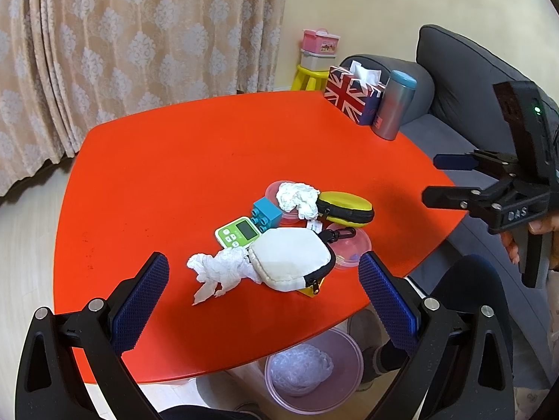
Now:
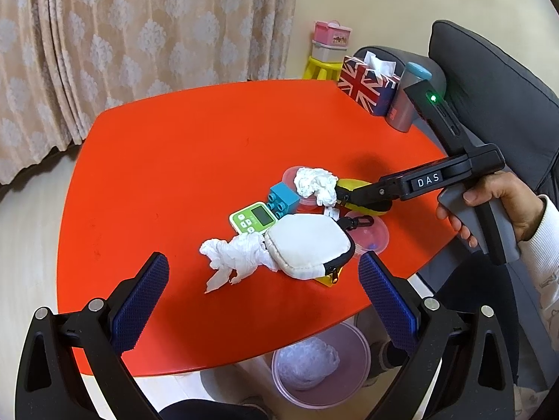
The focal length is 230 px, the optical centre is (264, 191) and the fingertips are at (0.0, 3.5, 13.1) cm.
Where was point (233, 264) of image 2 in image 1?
[218, 277]
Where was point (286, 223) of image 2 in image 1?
[269, 237]
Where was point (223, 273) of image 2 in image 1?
[209, 286]
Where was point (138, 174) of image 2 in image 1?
[129, 188]
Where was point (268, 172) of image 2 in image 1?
[255, 186]
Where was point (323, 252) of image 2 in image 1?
[304, 264]
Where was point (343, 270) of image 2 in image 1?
[325, 281]
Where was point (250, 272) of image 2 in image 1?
[234, 285]
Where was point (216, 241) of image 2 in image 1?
[202, 256]
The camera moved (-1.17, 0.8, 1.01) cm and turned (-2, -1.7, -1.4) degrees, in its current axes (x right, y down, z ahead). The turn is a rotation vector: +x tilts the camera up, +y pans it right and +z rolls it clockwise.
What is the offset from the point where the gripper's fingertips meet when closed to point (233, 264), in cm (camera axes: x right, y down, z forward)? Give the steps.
Match in image 1: (218, 277)
Lens distortion: small
Without the rotation = (218, 277) rotated by (2, 1.7, 1.4) degrees = (224, 266)
Parallax in x = 224 − 233 = -9 px, too small to triangulate
Estimated depth ≈ 20.2 cm
Right of the camera ≈ -2.8 cm
Down from the camera ≈ 6.6 cm
From the fingertips = (right, down, depth) − fingertips = (-2.8, 6.6, 20.2) − (0.0, 3.5, 13.1) = (-2.8, 3.1, 7.1) cm
Would the fingertips close on that exact spot? no
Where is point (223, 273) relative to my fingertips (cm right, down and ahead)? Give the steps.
Match in image 1: (209, 286)
Lens distortion: small
Without the rotation = (209, 286) rotated by (2, 1.7, 1.4) degrees = (215, 275)
Parallax in x = 215 − 223 = -8 px, too small to triangulate
Estimated depth ≈ 20.7 cm
Right of the camera ≈ -3.9 cm
Down from the camera ≈ 7.8 cm
From the fingertips = (right, down, depth) − fingertips = (-3.9, 7.8, 20.7) − (0.0, 3.5, 13.1) = (-3.9, 4.3, 7.6) cm
Would the fingertips close on that exact spot? no
